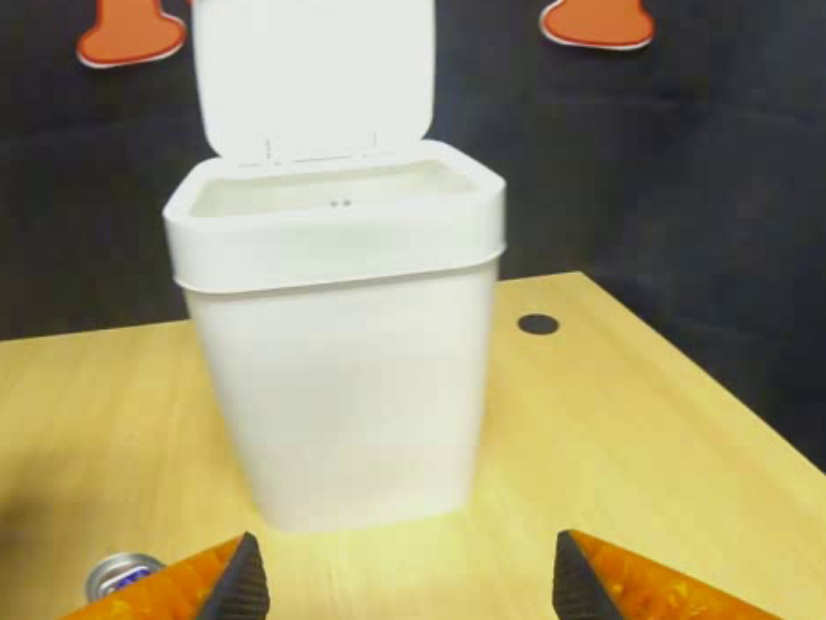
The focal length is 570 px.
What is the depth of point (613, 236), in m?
0.753
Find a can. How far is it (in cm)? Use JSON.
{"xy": [121, 567], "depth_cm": 24.2}
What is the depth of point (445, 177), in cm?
41.2
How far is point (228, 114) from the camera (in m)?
0.418
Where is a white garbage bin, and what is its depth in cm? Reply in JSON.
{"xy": [335, 220], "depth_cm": 27.6}
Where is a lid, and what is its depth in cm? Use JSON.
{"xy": [312, 18], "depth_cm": 38.6}
